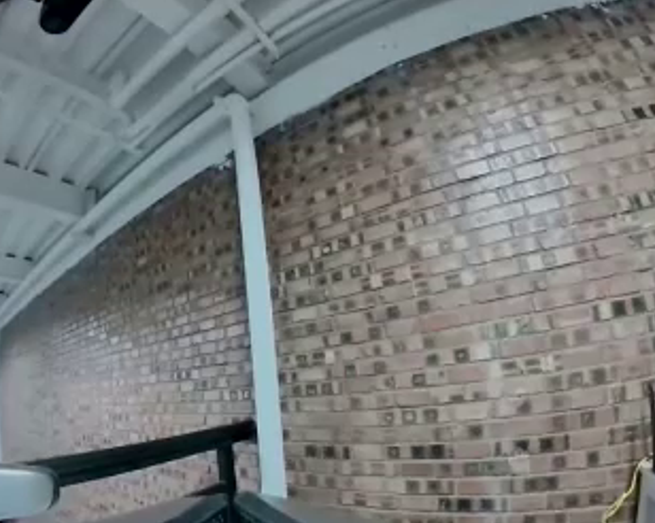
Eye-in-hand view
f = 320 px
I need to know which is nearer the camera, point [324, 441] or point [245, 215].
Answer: Point [324, 441].
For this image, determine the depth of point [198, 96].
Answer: Around 5.9 ft.
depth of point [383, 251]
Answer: Around 3.9 ft.
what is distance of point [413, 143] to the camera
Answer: Around 4.1 ft.
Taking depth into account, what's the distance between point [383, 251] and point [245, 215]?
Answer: Around 1.8 ft.
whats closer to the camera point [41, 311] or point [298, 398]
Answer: Point [298, 398].
